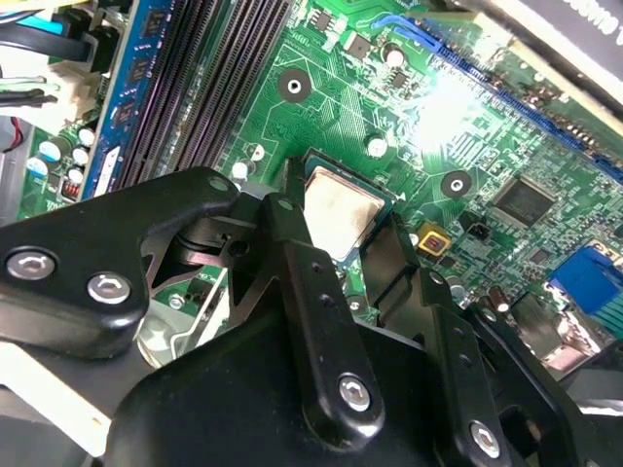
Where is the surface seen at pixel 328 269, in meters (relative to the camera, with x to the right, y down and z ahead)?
(0.004, 0.009, 0.093)

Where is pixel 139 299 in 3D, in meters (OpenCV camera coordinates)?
(-0.030, 0.012, 0.067)

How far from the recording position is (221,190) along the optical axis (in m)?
0.11

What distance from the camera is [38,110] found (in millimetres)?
120

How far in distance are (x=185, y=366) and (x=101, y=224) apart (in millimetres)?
36

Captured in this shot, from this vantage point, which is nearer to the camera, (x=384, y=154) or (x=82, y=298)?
(x=82, y=298)

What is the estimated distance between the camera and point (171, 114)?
14.1cm

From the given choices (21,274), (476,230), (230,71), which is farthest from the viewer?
(476,230)

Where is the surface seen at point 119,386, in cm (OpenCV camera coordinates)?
(-3.1, 2.6, 6.3)

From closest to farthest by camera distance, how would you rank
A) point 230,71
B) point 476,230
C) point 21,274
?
point 21,274 → point 230,71 → point 476,230

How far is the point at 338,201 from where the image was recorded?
0.15m

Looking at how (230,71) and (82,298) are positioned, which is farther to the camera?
(230,71)

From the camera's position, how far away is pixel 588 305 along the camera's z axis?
0.508ft

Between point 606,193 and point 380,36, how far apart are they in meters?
0.11

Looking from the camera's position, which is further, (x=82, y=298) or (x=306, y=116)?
(x=306, y=116)

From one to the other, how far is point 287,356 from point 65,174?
128 mm

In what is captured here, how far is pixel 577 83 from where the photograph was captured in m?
0.07

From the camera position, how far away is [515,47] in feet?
0.22

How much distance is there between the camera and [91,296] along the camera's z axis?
0.06 metres

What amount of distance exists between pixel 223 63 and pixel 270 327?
9.8 cm

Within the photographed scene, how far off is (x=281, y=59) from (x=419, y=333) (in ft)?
0.33

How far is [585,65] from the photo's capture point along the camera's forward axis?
0.224ft

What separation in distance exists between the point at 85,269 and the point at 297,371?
4.1cm
